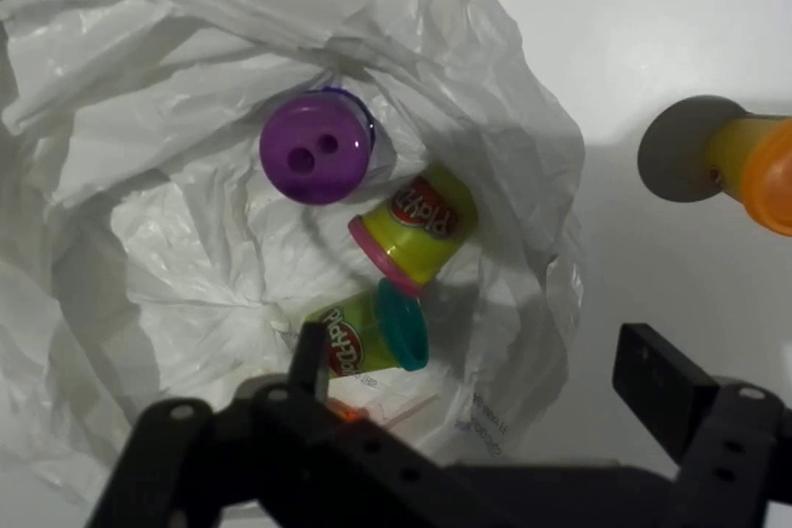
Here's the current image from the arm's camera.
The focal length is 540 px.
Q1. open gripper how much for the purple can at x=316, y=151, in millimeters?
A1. 48 millimeters

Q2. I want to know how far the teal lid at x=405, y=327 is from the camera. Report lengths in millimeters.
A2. 260 millimeters

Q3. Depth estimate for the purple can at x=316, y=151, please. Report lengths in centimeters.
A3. 21.8 centimeters

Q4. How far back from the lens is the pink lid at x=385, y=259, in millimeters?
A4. 244 millimeters

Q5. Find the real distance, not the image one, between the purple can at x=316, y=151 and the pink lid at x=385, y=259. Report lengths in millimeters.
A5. 58 millimeters

